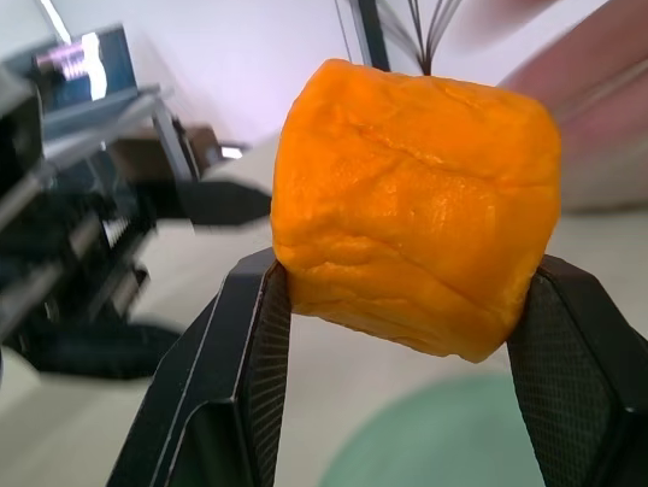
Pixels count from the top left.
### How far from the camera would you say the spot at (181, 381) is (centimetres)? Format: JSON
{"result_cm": 6}

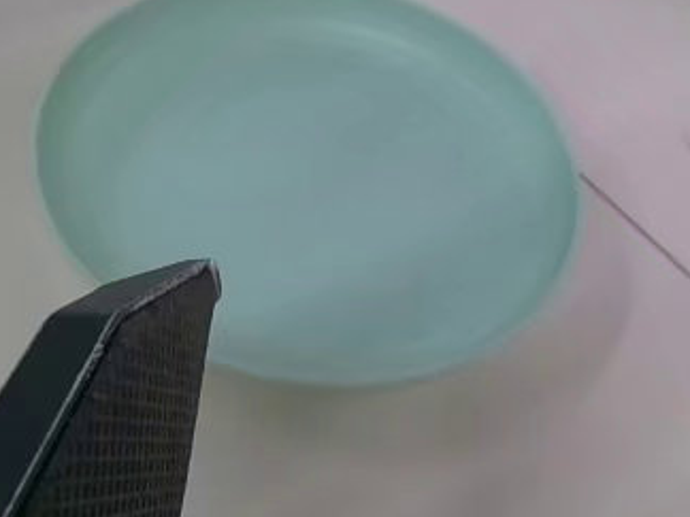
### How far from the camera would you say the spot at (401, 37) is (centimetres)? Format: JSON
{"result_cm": 38}

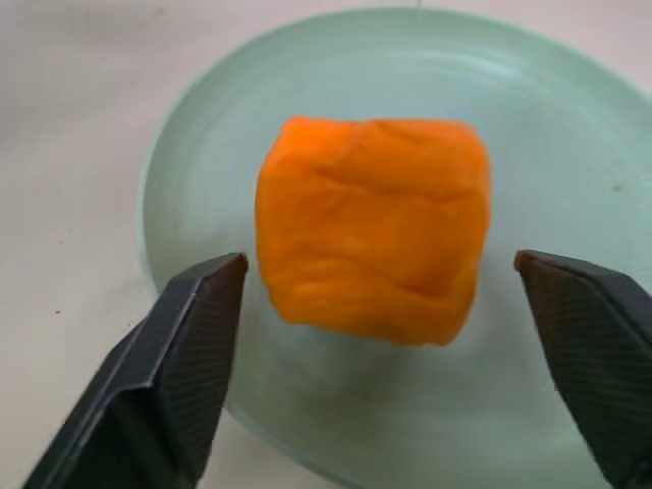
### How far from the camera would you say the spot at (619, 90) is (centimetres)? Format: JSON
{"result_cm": 17}

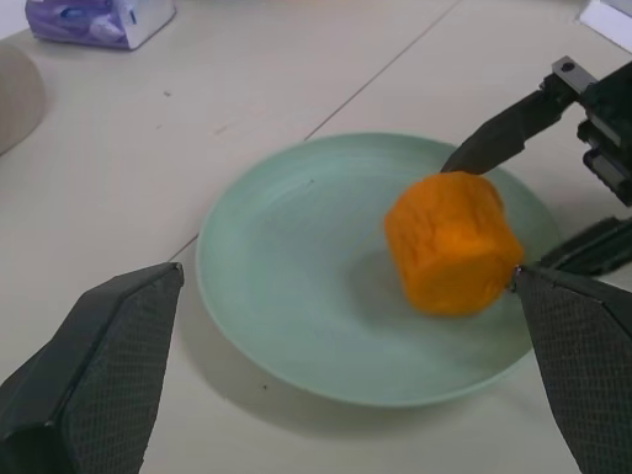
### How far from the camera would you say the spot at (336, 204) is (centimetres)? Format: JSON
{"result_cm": 31}

